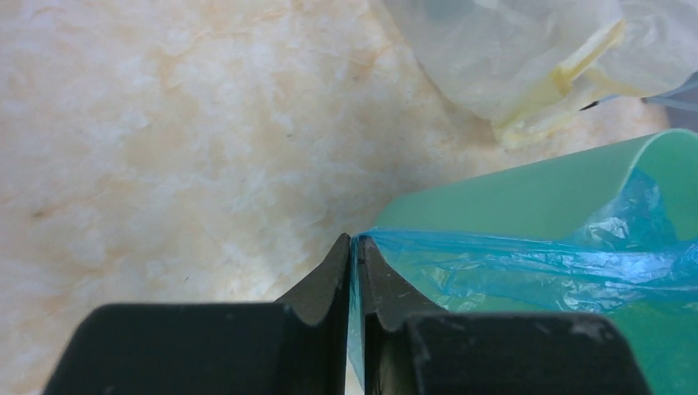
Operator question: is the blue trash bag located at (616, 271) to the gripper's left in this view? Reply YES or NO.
NO

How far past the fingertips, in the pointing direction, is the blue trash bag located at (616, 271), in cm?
2.8 centimetres

